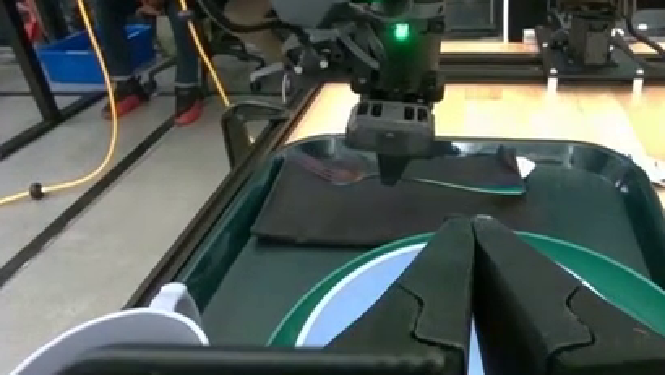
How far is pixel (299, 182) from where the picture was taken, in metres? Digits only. 0.505
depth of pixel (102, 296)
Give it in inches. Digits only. 65.8
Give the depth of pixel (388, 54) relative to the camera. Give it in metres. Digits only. 0.356
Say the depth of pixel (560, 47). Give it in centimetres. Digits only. 69.1
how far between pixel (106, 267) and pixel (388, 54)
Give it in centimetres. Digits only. 164.1
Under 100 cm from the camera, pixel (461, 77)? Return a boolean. true
